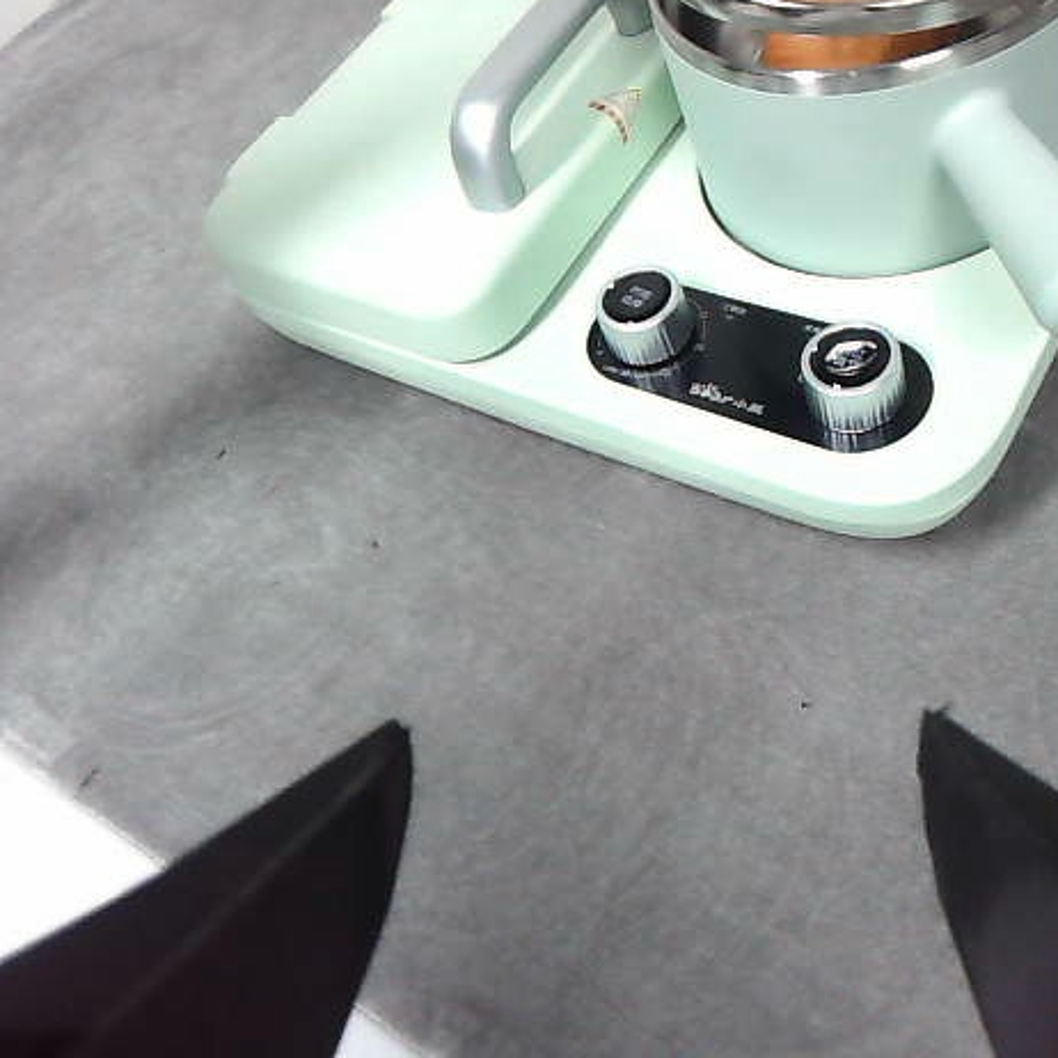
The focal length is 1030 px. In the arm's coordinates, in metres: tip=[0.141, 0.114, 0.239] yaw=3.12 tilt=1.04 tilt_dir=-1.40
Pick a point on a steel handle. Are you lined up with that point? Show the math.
Steel handle: pixel (482, 136)
Spot straight below the gripper: below the image
Offset right in the image ≈ -0.096 m
Offset up in the image ≈ 0.282 m
Image right, in the arm's axes = (cos(yaw), sin(yaw)) = (cos(3.12), sin(3.12)) = (-1.000, 0.022)
Image up, in the arm's axes = (-sin(yaw), cos(yaw)) = (-0.022, -1.000)
Move = offset right × image right + offset up × image up = -0.096 × (-1.000, 0.022) + 0.282 × (-0.022, -1.000) = (0.090, -0.284) m
New position = tip + move = (0.141, 0.114) + (0.090, -0.284) = (0.231, -0.170) m
Distance to move = √(0.090² + (-0.284)²) = 0.298 m
Lined up (within 0.02 m)? 0.298 ≥ 0.02, so no
